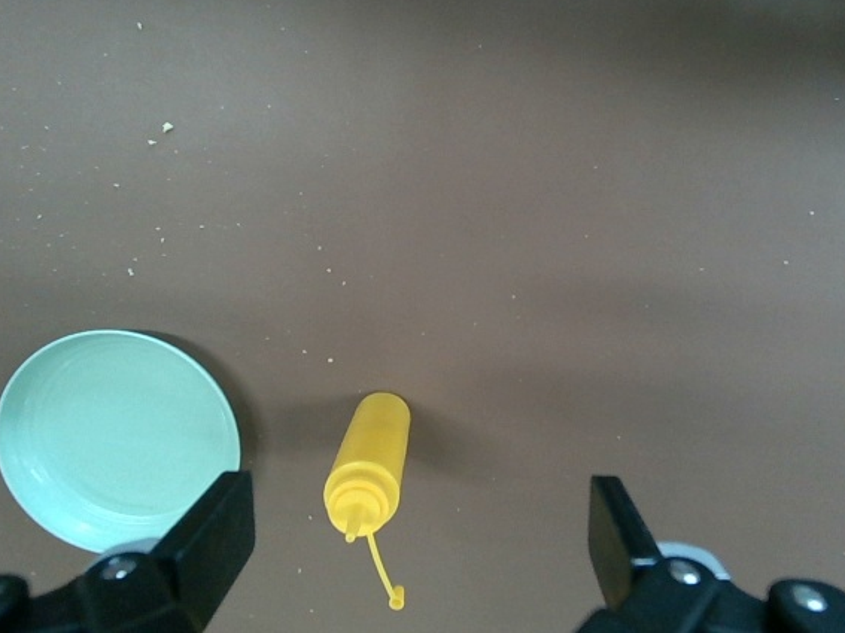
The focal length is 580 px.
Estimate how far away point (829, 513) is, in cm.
52.5
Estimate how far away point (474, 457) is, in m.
0.51
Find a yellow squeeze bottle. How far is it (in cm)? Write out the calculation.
Position in the image: (361, 492)
Edge pixels: (325, 499), (398, 501)
Span in pixels = √((398 − 325)² + (501 − 499)²) = 73 px
True span ≈ 4.6 cm
Depth = focal length × true span / span in pixels = 580 × 4.6 / 73 = 36.5 cm
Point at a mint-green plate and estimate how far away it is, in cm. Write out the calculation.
Position in the image: (115, 431)
Edge pixels: (25, 508), (192, 360)
Span in pixels = √((192 − 25)² + (508 − 360)²) = 223 px
True span ≈ 19.3 cm
Depth = focal length × true span / span in pixels = 580 × 19.3 / 223 = 50.2 cm
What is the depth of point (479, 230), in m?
0.48
